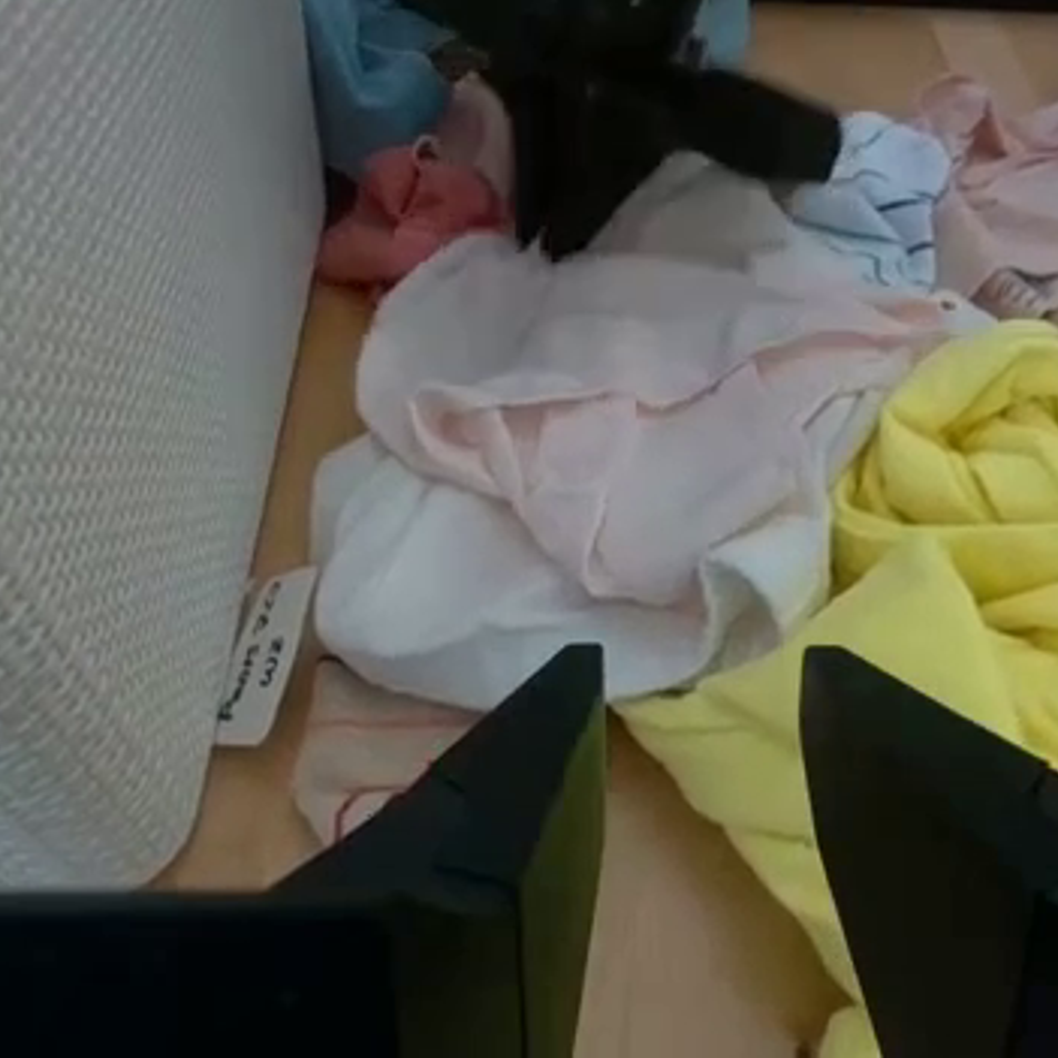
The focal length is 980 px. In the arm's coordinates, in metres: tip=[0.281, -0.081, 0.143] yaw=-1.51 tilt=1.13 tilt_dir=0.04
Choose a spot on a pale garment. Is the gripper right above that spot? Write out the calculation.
Pale garment: at (583, 426)
Going straight down, the gripper lands: below the picture
Gap right in the picture ≈ -0.017 m
Gap up in the picture ≈ 0.161 m
Picture right, in the arm's axes = (cos(yaw), sin(yaw)) = (cos(-1.51), sin(-1.51)) = (0.061, -0.998)
Picture up, in the arm's axes = (-sin(yaw), cos(yaw)) = (0.998, 0.061)
Move = gap right · picture right + gap up · picture up = -0.017 · (0.061, -0.998) + 0.161 · (0.998, 0.061) = (0.160, 0.027) m
Goal = tip + move = (0.281, -0.081) + (0.160, 0.027) = (0.441, -0.054) m
Length of the move = √(0.160² + 0.027²) = 0.162 m
Lined up (within 0.02 m)? 0.162 ≥ 0.02, so no
